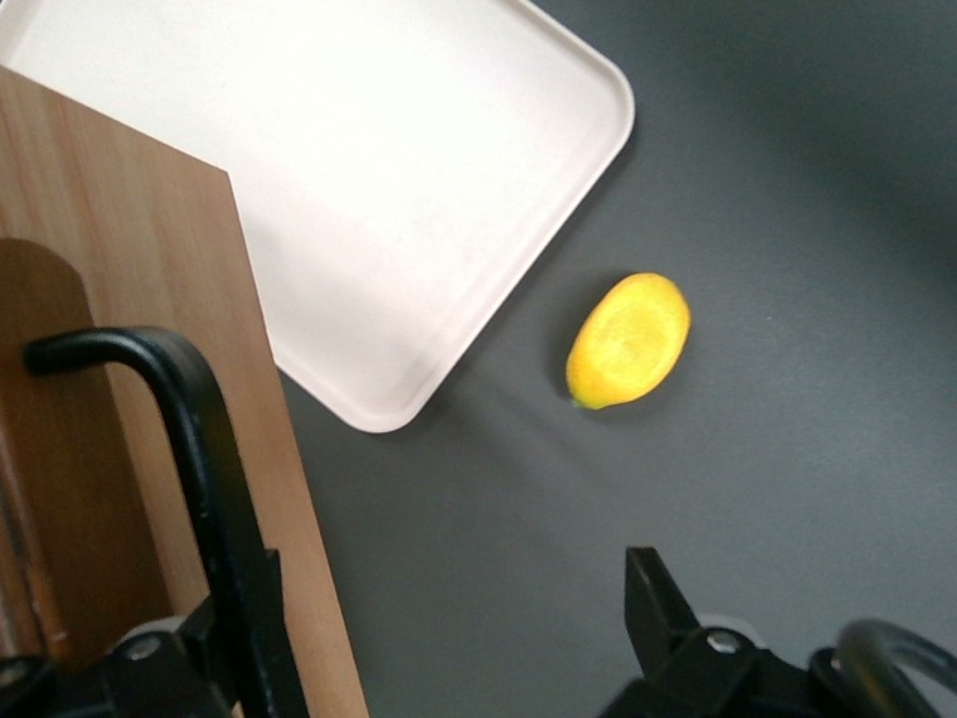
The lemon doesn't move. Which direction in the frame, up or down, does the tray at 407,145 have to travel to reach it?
Down.
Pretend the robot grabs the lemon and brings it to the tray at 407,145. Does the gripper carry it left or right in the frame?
Left.
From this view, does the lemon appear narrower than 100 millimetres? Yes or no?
Yes.
